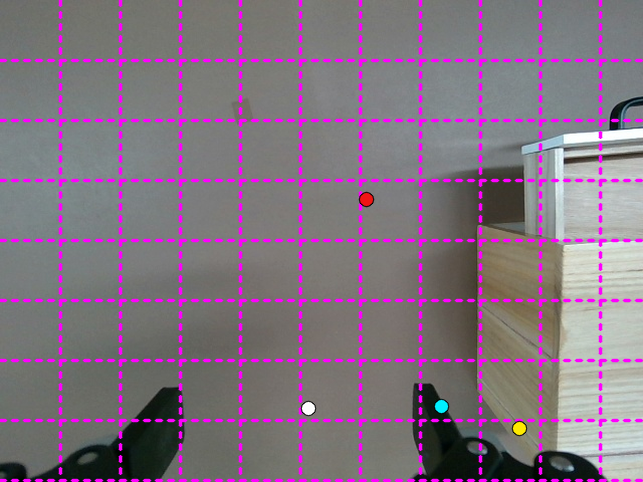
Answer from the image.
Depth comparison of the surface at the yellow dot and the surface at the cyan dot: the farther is the surface at the yellow dot.
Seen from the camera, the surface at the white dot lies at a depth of 23.6 inches.
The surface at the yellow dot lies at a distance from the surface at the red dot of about 13.2 inches.
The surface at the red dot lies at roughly 21.7 inches from the camera.
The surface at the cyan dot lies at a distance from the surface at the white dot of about 20.2 inches.
